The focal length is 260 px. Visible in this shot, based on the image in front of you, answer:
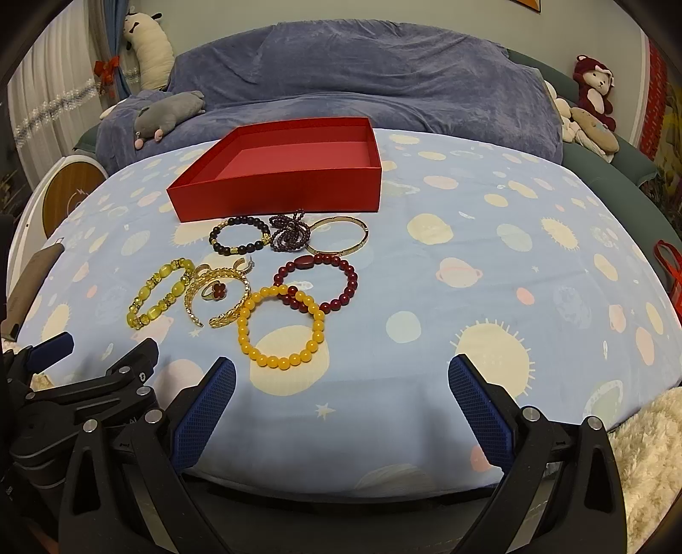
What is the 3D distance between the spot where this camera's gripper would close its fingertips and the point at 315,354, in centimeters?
4.1

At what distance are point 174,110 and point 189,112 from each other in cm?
11.6

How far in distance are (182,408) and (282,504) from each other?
95 millimetres

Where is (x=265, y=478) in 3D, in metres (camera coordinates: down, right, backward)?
(0.106, -0.042, -0.113)

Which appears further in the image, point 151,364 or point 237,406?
point 237,406

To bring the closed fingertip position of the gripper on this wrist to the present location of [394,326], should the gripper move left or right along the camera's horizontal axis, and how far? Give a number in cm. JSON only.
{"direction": "right", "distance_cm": 3.4}

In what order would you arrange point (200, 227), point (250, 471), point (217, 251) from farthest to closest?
point (200, 227), point (217, 251), point (250, 471)

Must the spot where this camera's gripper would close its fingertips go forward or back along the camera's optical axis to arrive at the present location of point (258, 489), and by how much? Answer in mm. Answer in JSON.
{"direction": "back", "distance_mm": 19}

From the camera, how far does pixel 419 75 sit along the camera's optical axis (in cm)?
95.4

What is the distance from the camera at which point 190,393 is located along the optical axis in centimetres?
7.8

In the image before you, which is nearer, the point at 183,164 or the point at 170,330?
the point at 170,330

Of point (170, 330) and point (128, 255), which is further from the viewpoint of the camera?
point (128, 255)

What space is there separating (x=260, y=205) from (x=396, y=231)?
0.144 meters

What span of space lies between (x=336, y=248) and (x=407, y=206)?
0.104 m

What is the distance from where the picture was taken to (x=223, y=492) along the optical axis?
11.0 centimetres

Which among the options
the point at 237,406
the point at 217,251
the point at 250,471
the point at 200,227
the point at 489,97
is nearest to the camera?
the point at 250,471

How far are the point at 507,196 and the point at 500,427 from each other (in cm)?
34.8

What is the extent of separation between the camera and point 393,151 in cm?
39.3

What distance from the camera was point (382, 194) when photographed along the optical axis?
0.294 meters

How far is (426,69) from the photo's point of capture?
0.940 metres

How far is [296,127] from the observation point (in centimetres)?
40.1

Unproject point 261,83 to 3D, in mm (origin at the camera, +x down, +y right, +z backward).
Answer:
(-1079, -427, -1046)

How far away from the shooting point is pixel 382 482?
11.2cm

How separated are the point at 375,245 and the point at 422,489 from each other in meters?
0.194

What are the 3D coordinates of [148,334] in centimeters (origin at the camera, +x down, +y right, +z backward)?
(3.9, -16.1, -17.3)

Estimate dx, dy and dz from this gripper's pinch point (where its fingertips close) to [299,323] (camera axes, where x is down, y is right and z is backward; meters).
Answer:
(-0.011, -0.031, -0.053)

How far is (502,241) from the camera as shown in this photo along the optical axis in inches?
9.33
